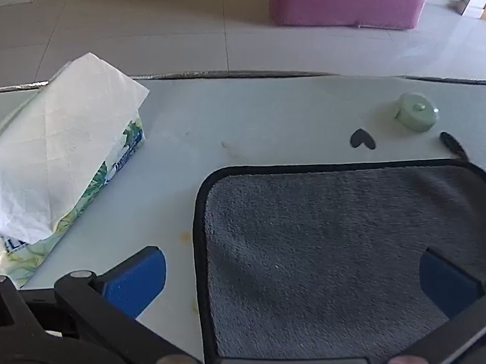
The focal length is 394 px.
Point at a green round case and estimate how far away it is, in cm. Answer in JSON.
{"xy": [417, 112], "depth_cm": 41.2}
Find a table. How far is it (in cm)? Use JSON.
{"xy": [272, 112], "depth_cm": 39.1}
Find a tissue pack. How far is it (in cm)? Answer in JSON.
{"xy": [46, 165], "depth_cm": 24.6}
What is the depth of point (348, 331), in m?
0.266
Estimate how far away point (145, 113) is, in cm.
36.3
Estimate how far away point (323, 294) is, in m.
0.284
